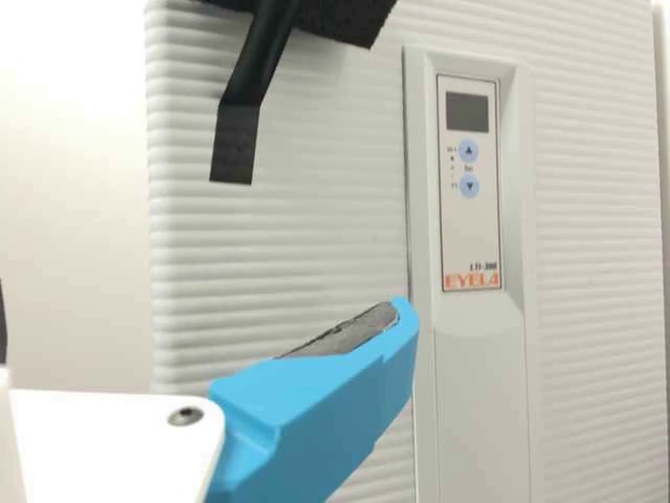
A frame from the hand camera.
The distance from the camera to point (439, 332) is 0.306 m.
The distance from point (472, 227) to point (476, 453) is 0.150 m.
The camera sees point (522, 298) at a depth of 0.333 m.
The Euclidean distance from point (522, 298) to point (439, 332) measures 0.073 m.
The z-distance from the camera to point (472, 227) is 0.323 m.
